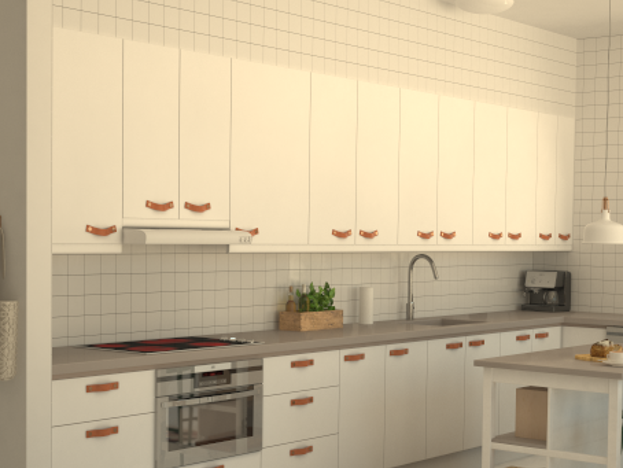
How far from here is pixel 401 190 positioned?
714 centimetres

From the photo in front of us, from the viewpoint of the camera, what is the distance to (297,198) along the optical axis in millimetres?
6438

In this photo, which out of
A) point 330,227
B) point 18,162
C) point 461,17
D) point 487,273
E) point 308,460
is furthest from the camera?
point 487,273

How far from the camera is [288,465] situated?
6073 millimetres

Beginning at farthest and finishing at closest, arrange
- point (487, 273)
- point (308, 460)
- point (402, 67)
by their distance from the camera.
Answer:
1. point (487, 273)
2. point (402, 67)
3. point (308, 460)

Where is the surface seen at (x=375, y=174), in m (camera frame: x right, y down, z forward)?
(0.37, -0.33, 6.95)

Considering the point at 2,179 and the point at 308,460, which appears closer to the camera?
the point at 2,179

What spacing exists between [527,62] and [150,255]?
3364 mm

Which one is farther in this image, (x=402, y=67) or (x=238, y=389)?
(x=402, y=67)

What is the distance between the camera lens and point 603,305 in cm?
860

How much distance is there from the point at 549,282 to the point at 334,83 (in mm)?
2778

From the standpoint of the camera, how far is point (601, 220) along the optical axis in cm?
615

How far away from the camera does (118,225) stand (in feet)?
18.1

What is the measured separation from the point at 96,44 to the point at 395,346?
2.42m

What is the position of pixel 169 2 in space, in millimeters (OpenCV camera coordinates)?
(-654, -1073, 5755)

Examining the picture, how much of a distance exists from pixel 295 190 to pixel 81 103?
1.44m

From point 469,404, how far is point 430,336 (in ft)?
1.99

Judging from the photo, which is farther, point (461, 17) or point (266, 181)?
point (461, 17)

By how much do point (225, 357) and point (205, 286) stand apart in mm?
743

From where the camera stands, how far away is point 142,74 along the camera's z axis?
5618 mm

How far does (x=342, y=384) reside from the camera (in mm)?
6389

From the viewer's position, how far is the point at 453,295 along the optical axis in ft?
26.8

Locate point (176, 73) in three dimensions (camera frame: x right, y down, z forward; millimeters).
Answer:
(-627, -747, 5777)
